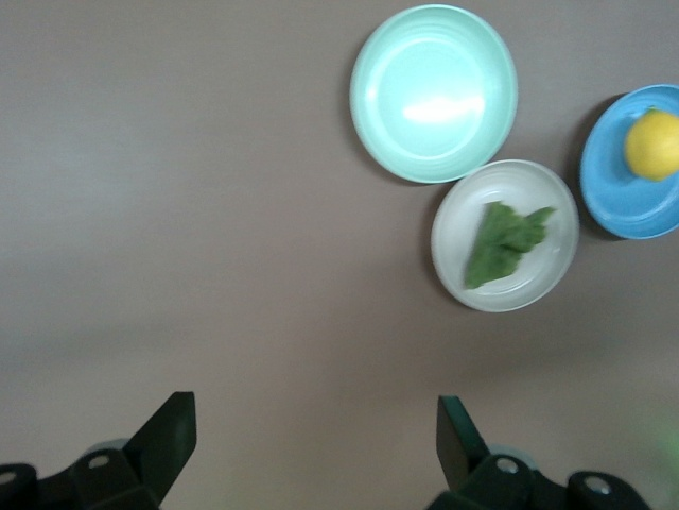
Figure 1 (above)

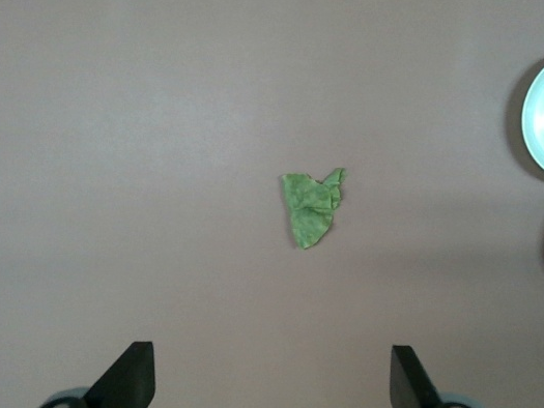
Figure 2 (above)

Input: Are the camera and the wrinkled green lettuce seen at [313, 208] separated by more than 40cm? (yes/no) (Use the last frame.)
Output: Yes.
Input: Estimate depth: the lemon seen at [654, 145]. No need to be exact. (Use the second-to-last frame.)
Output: 50cm.
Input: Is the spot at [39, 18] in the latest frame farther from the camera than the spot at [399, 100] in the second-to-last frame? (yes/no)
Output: Yes.
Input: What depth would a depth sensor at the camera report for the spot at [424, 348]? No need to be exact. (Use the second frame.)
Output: 63cm.
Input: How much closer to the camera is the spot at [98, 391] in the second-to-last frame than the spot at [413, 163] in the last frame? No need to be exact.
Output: 9cm.
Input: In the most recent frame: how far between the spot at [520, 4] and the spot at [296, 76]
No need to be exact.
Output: 34cm.
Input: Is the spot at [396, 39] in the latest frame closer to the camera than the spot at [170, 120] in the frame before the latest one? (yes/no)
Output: No.
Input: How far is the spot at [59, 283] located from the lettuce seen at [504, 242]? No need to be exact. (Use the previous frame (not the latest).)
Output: 55cm.
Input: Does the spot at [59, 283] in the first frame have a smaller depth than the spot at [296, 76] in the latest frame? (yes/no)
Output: Yes.
